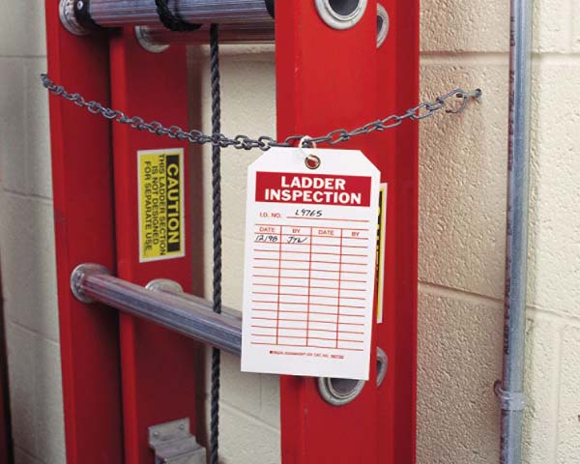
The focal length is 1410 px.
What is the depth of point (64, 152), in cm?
150.6
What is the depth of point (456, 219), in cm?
130.3
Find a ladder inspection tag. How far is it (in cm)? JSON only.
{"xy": [309, 264], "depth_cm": 115.7}
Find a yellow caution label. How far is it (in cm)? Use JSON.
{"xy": [381, 250], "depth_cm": 127.2}
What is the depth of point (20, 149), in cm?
191.0
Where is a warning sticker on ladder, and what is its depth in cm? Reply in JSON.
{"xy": [160, 204], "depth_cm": 155.2}
